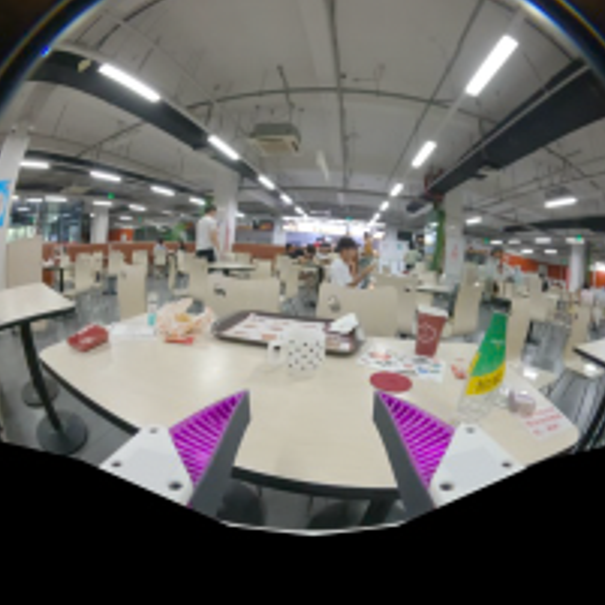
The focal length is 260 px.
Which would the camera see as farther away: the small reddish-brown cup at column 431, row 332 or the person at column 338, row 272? the person
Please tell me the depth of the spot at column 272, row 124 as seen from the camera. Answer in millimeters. 3731 mm
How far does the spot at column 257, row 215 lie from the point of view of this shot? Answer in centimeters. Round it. 790 cm
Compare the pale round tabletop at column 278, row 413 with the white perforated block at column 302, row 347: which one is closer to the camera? the pale round tabletop
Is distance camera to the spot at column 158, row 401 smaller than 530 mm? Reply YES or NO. YES
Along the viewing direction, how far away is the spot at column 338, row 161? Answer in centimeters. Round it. 561 cm
